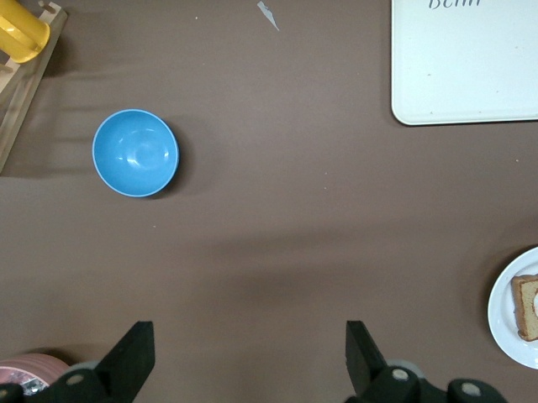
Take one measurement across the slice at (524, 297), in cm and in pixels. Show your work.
Real span ≈ 11.2 cm
Edge pixels: (524, 275), (524, 339)
Apparent span = 339 − 275 = 64 px
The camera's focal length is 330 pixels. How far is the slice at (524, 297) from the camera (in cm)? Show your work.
Depth = focal length × real span / apparent span = 330 × 11.2 / 64 = 57.7 cm
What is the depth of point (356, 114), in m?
0.531
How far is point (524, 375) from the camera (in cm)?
57.8
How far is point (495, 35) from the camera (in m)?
0.507
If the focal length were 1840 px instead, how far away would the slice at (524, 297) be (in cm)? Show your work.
Depth = focal length × real span / apparent span = 1840 × 11.2 / 64 = 322.0 cm
